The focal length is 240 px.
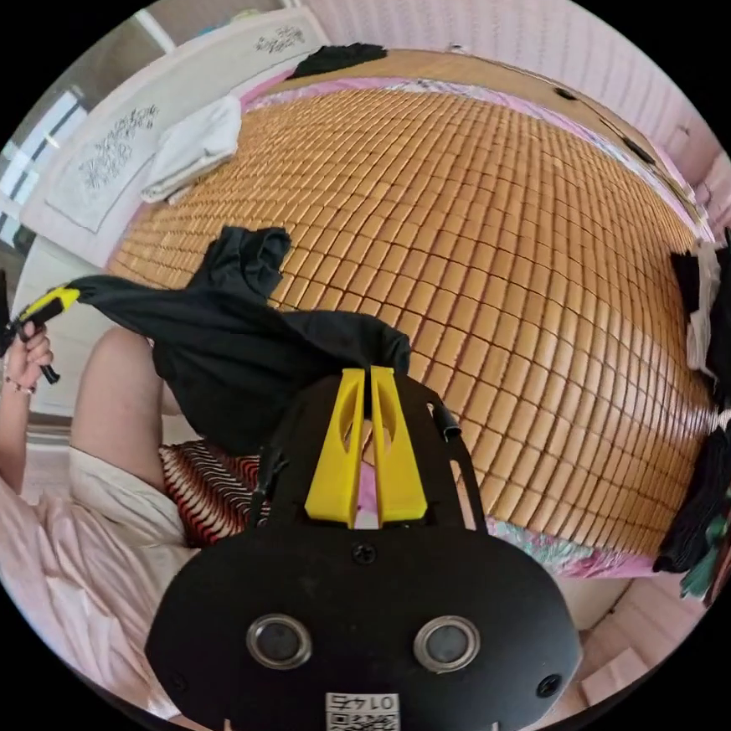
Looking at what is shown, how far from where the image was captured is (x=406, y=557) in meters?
0.042

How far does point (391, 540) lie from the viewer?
0.046 m

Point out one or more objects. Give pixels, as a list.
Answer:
- black short sleeve (239,353)
- bed (499,234)

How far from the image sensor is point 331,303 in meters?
0.343

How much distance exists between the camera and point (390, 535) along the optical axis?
0.154 feet

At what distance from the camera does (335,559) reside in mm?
42
